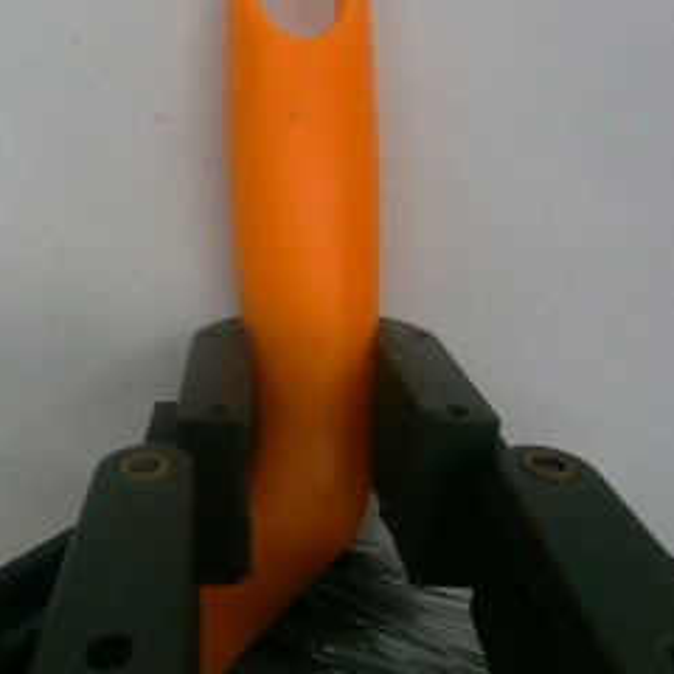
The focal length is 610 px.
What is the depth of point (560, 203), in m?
0.113
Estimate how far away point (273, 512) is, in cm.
8.7
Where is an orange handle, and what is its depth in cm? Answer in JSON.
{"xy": [299, 80], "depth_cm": 8.4}
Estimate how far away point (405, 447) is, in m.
0.076
